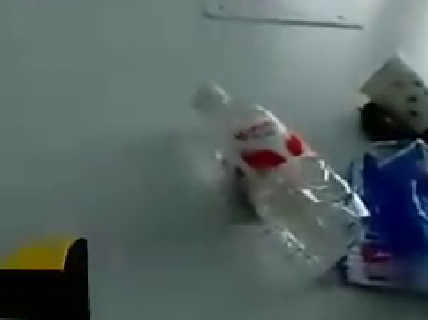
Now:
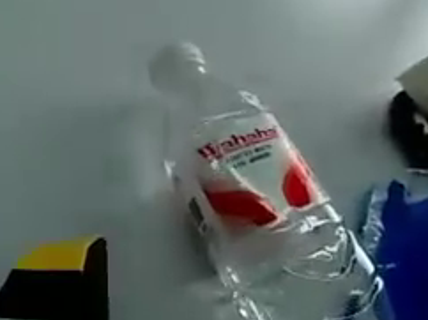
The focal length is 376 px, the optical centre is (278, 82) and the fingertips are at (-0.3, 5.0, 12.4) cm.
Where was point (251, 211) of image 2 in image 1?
[270, 159]
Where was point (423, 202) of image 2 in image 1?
[389, 163]
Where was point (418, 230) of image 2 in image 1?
[390, 183]
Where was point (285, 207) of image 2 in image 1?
[289, 155]
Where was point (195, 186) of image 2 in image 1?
[237, 158]
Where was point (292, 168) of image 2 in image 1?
[290, 137]
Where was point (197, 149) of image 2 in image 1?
[234, 136]
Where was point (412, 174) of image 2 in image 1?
[378, 146]
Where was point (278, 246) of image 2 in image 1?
[290, 178]
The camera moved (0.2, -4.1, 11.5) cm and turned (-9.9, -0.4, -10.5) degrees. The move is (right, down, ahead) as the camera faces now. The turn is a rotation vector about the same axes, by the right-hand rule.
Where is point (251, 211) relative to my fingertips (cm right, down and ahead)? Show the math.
In image 1: (270, 159)
Lens distortion: small
Corrected for the turn = (270, 159) rotated by (9.9, 0.4, 10.5) degrees = (265, 91)
Shift in y = 91 - 211 = -120 px
Pixels from centre = 91 - 82 = 9 px
Depth = (focal length × move down - pixels from centre × move ahead) / shift = (376 × (-4.1) - 9 × 11.5) / (-120) = (-1541.6 - 103.5) / (-120) = -1645.1 / (-120) = 13.7 cm
Right of the camera ≈ -1.0 cm
Down from the camera ≈ 4.9 cm
From the fingertips = (right, down, depth) - fingertips = (-1.0, 4.9, 13.7) - (-0.3, 5.0, 12.4) = (-0.7, -0.1, 1.3) cm
If I closed now, would that point be between the fingertips? maybe
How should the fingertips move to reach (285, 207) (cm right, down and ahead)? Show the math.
In image 1: (289, 155)
Lens distortion: small
Corrected for the turn = (289, 155) rotated by (9.9, 0.4, 10.5) degrees = (284, 90)
Shift in y = 90 - 207 = -117 px
Pixels from centre = 90 - 82 = 8 px
Depth = (focal length × move down - pixels from centre × move ahead) / shift = (376 × (-4.1) - 8 × 11.5) / (-117) = (-1541.6 - 92) / (-117) = -1633.6 / (-117) = 14.0 cm
Right of the camera ≈ 0.3 cm
Down from the camera ≈ 4.8 cm
From the fingertips = (right, down, depth) - fingertips = (0.3, 4.8, 14.0) - (-0.3, 5.0, 12.4) = (0.6, -0.2, 1.6) cm
If I closed now, would that point be between the fingertips? maybe
